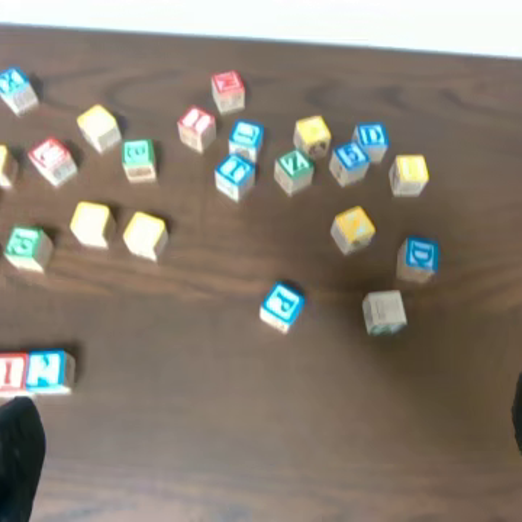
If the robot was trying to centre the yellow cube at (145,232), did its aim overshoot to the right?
Yes
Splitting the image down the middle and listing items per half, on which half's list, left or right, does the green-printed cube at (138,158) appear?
Left
